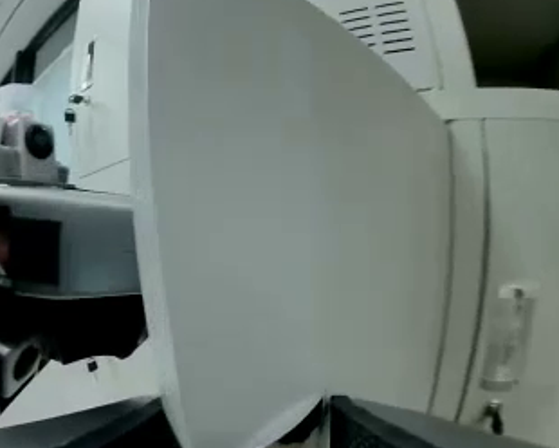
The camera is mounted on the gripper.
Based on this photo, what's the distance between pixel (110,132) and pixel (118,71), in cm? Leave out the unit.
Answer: 10.3
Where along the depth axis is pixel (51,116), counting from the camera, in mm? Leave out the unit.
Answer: 1775
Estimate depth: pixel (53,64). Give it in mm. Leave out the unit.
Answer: 1787
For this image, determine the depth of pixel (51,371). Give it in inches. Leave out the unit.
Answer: 21.8
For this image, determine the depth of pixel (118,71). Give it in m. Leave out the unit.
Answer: 0.378
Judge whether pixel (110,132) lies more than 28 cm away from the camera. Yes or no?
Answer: yes
